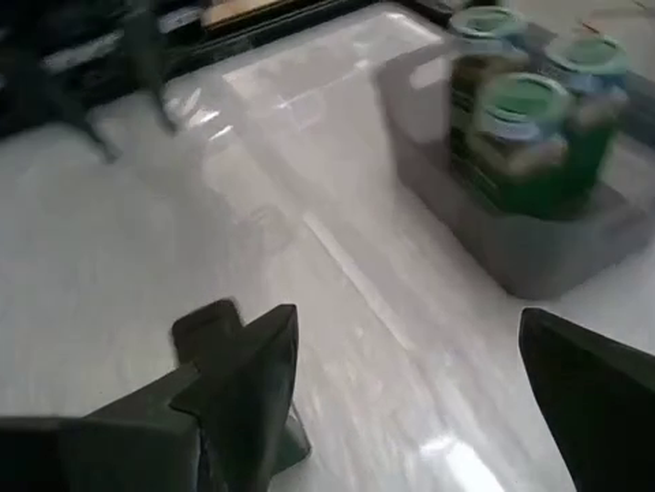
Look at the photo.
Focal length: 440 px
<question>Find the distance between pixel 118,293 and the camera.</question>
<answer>33.7 centimetres</answer>
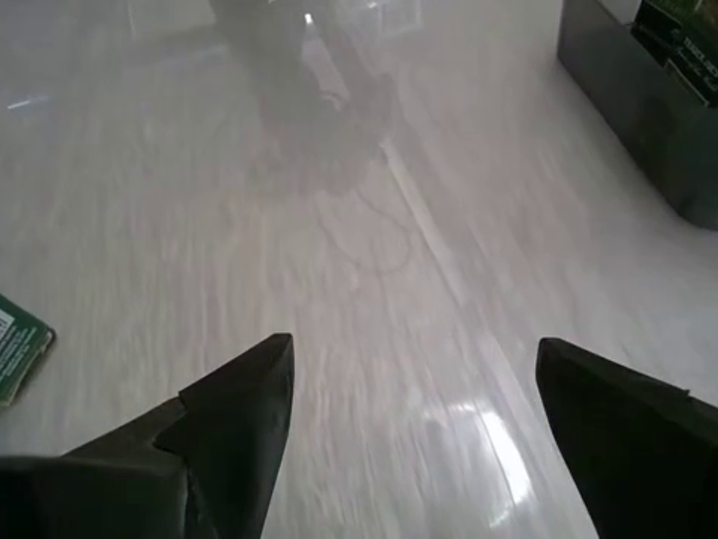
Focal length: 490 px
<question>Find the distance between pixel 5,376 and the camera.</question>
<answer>22.4 centimetres</answer>
